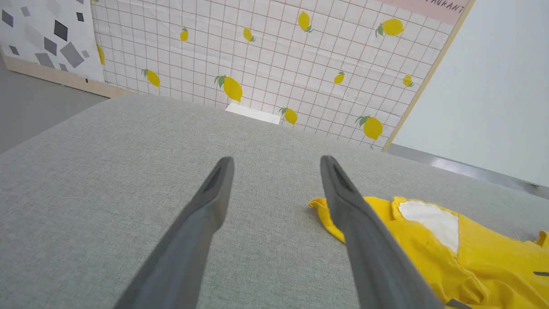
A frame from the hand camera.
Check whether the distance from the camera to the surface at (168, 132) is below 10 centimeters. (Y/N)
N.
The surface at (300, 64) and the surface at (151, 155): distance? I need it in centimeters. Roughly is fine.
68 centimeters.
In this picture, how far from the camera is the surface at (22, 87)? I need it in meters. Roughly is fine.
0.92 meters.
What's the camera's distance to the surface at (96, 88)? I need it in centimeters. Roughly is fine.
97 centimeters.
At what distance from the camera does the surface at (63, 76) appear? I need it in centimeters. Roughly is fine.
95 centimeters.
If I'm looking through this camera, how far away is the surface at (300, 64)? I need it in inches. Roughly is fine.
32 inches.
